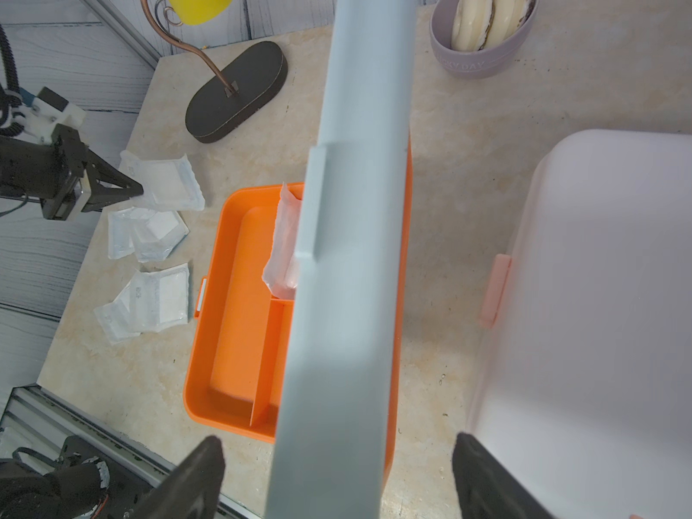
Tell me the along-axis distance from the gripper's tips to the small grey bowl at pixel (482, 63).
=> approximately 34.3cm
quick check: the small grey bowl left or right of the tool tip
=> right
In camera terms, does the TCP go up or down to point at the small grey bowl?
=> up
